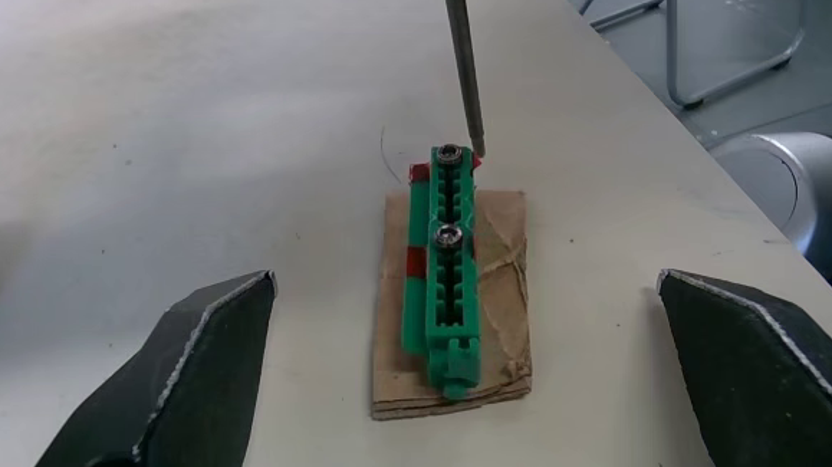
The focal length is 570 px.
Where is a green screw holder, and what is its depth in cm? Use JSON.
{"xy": [441, 331], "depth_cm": 9.1}
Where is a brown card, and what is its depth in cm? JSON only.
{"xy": [403, 395], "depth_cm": 9.5}
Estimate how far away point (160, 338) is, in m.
0.07
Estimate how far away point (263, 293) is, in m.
0.10
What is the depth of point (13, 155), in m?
0.15
